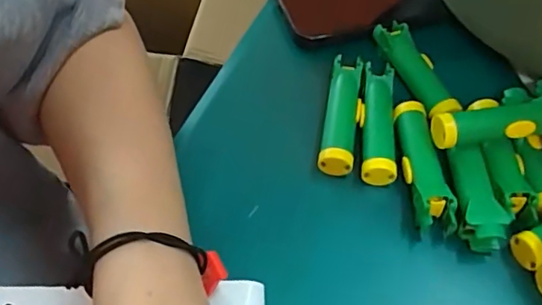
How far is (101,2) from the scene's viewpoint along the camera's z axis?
28.9 centimetres

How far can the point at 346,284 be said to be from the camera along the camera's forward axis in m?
0.319

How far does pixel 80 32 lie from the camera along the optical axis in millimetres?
275

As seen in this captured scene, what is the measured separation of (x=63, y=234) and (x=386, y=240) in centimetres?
24.1

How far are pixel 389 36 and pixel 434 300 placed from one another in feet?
0.553

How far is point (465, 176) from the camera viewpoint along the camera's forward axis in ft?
0.950

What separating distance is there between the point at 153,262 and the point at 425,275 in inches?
5.93

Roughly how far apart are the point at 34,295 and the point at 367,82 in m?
0.219

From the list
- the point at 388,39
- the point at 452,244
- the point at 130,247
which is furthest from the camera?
the point at 388,39

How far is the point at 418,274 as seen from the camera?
0.288 metres

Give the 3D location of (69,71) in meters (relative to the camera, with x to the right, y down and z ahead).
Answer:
(-0.101, -0.041, 0.269)

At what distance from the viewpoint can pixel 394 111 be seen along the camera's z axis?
1.049ft

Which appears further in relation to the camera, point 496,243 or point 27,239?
point 27,239

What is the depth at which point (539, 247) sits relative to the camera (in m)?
0.266

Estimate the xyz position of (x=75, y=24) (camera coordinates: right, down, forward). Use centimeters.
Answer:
(-10.0, -6.5, 27.5)

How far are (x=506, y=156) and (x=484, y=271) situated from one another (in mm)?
64

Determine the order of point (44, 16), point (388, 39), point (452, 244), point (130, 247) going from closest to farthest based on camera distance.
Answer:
point (130, 247) → point (44, 16) → point (452, 244) → point (388, 39)

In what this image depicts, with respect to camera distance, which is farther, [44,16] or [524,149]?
[524,149]

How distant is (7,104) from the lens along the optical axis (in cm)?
29.2

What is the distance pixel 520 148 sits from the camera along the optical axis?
1.002 feet

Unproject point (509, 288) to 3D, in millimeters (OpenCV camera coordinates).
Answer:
(123, 71, 275)

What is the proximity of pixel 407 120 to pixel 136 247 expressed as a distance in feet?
0.579

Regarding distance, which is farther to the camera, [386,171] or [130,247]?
[386,171]
